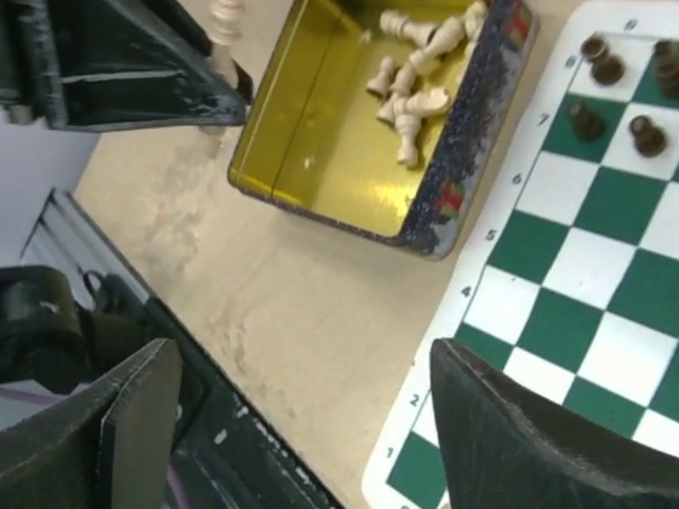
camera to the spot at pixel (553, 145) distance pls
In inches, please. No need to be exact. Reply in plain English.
It's roughly 15 inches from the lens.
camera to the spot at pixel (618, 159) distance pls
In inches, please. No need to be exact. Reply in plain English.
It's roughly 14 inches from the lens.
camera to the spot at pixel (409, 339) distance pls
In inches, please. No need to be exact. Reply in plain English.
It's roughly 16 inches from the lens.
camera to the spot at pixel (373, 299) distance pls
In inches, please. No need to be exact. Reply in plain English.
It's roughly 17 inches from the lens.
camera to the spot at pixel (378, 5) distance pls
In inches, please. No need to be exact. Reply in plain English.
It's roughly 18 inches from the lens.
